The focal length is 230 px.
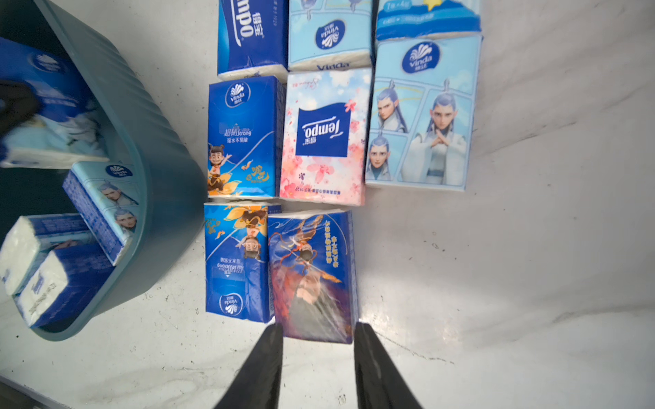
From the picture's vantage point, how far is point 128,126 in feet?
0.435

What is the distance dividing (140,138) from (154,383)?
0.220 metres

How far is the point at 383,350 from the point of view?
77mm

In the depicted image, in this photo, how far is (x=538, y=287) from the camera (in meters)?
0.135

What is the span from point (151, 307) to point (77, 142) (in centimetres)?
14.9

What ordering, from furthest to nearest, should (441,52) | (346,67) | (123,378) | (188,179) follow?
(123,378) → (188,179) → (346,67) → (441,52)

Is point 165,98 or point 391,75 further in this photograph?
point 165,98

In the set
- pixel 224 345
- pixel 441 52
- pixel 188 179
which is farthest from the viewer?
pixel 224 345

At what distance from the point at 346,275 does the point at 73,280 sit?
0.533 ft

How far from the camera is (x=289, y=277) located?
144mm

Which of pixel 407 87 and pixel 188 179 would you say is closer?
pixel 407 87

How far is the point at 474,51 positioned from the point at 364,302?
14.7cm

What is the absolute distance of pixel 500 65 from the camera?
13.7cm

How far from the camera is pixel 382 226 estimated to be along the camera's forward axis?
15.6 cm

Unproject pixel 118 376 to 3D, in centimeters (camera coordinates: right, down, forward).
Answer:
(-21.6, 16.5, 22.7)

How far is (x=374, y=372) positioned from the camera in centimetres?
6.9

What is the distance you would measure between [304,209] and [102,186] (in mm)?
141

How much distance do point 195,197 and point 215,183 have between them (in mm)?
28

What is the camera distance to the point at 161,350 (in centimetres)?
21.1

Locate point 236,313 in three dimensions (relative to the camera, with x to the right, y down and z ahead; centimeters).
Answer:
(-6.2, 6.9, 15.3)

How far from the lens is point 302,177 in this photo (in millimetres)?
140

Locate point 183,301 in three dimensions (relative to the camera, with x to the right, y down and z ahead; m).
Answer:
(-0.130, 0.082, 0.202)

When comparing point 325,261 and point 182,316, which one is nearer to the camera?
point 325,261
